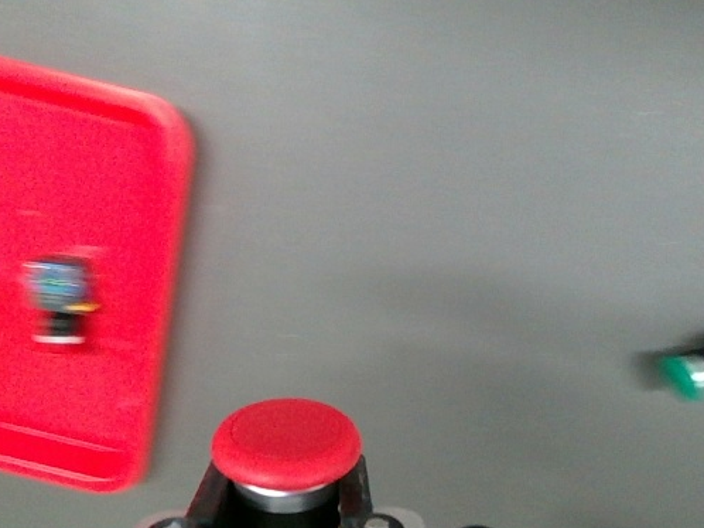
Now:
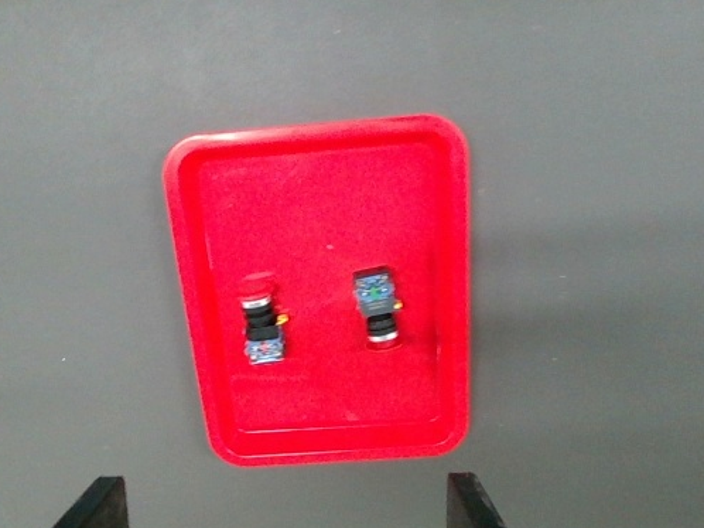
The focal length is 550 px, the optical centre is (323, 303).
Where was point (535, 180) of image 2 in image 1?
[272, 213]
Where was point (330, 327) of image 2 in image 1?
[8, 308]
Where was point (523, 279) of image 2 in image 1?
[240, 323]
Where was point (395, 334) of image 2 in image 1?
[73, 339]
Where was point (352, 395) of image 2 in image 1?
[23, 393]
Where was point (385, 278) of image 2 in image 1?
[64, 270]
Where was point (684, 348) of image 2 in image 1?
[404, 455]
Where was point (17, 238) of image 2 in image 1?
out of view
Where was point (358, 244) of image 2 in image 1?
[55, 221]
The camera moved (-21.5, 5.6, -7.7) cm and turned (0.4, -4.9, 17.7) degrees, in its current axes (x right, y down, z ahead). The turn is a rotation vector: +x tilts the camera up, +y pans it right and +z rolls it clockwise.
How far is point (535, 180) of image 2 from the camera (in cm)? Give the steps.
In image 1: (272, 213)
Lens distortion: small
Corrected for the turn = (272, 213) rotated by (-0.4, 4.9, -17.7) degrees = (294, 230)
Shift in x = 294 − 535 = -241 px
Pixels from centre = 294 − 323 = -29 px
Depth = (focal length × move right − pixels from centre × move ahead) / shift = (550 × (-21.5) − (-29) × (-7.7)) / (-241) = (-11825 − 223.3) / (-241) = -12048.3 / (-241) = 50.0 cm
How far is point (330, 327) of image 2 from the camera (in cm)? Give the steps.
In image 1: (8, 308)
Lens distortion: small
Corrected for the turn = (8, 308) rotated by (-0.4, 4.9, -17.7) degrees = (83, 396)
Shift in x = 83 − 330 = -247 px
Pixels from centre = 83 − 323 = -240 px
Depth = (focal length × move right − pixels from centre × move ahead) / shift = (550 × (-21.5) − (-240) × (-7.7)) / (-247) = (-11825 − 1848) / (-247) = -13673 / (-247) = 55.4 cm
